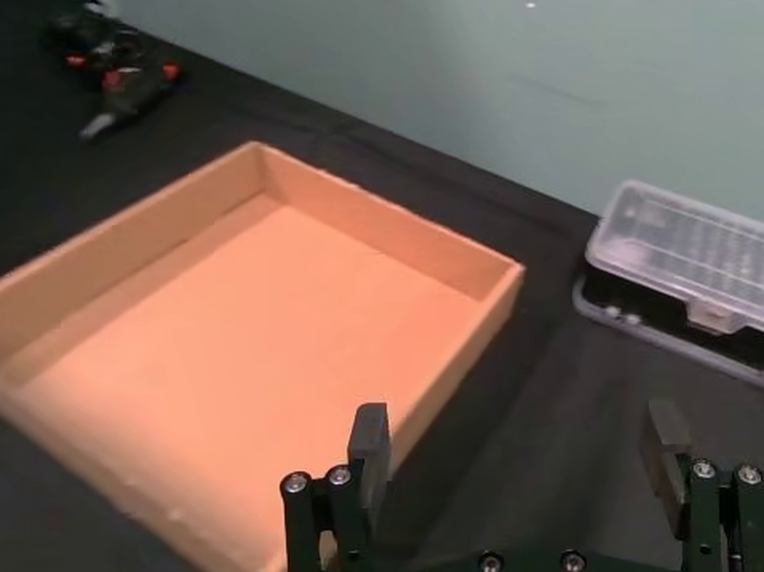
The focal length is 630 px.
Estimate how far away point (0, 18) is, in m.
0.58
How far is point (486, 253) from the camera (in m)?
0.37
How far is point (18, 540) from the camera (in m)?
0.24
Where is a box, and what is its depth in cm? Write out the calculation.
Location: (191, 352)
Endpoints: (99, 490), (333, 178)
Apparent size = sqrt((333 - 99)^2 + (490 - 178)^2) = 390 px
Physical size: about 20.8 cm
Distance from the camera = focal length * physical size / apparent size = 630 * 20.8 / 390 = 33.6 cm
